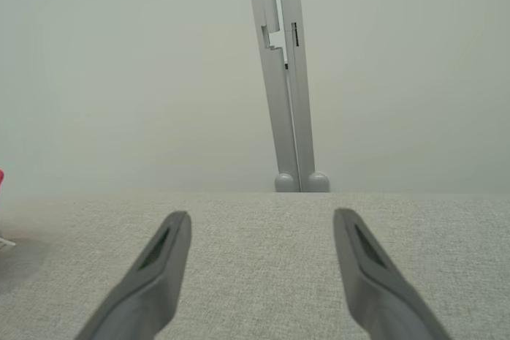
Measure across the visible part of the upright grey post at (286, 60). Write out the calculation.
Real size ~ 7.5 cm
Edge pixels: (260, 64), (305, 58)
Size in the image = sqrt((305 - 260)**2 + (64 - 58)**2) = 45 px
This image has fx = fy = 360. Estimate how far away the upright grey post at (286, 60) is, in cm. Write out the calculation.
Depth = focal length * real size / size in the image = 360 * 7.5 / 45 = 60.0 cm
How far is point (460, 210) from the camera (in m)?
0.297
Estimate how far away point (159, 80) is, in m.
0.685
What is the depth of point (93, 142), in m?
0.820
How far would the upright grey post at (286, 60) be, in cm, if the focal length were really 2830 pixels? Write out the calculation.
Depth = focal length * real size / size in the image = 2830 * 7.5 / 45 = 471.7 cm
